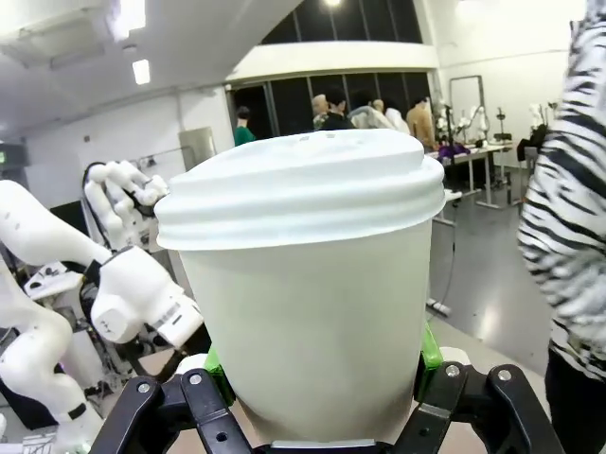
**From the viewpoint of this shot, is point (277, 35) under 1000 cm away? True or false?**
True.

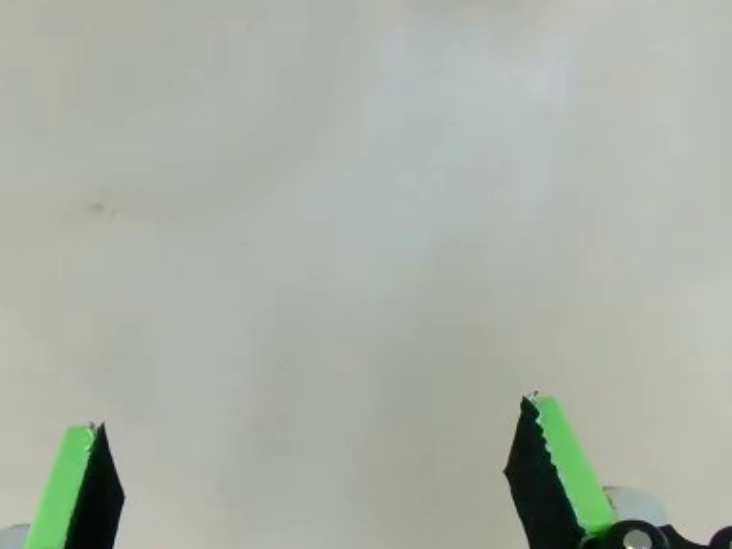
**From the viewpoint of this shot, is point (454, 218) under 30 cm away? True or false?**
False.

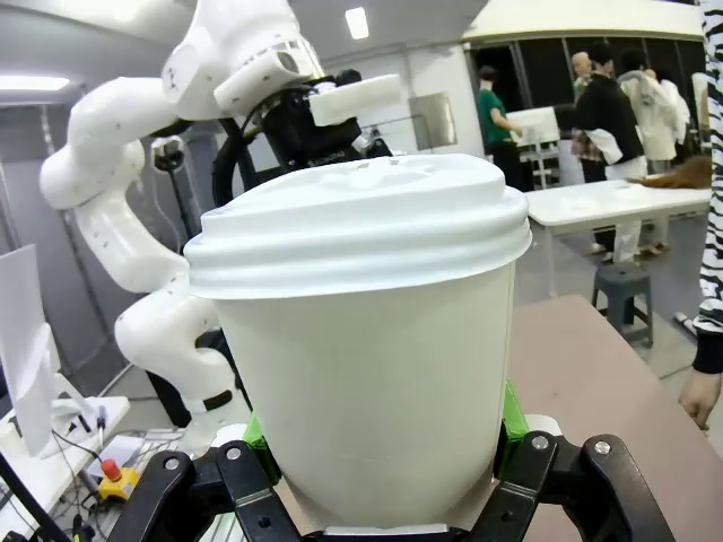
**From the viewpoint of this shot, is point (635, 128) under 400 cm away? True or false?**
True.

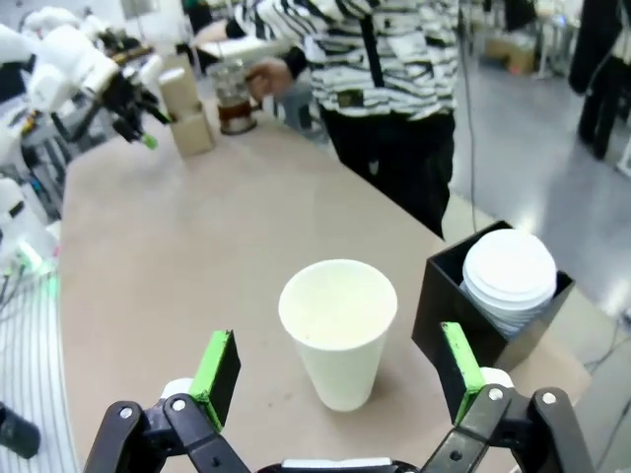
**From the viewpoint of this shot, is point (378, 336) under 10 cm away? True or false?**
False.

